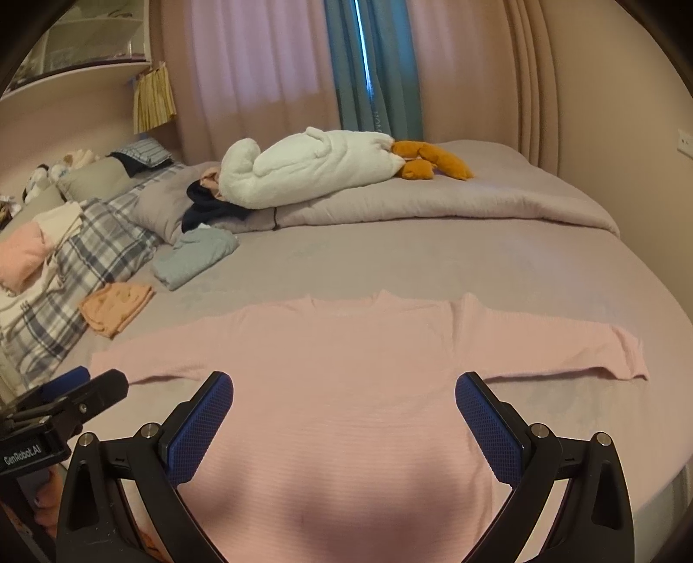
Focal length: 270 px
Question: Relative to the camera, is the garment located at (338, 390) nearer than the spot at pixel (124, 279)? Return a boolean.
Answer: true

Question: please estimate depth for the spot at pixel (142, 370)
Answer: roughly 36.8cm

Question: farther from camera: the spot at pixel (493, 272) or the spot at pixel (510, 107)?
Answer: the spot at pixel (510, 107)

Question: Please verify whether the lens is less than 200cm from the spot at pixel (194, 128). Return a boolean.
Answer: true

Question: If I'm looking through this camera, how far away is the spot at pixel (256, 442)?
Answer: roughly 26.1cm

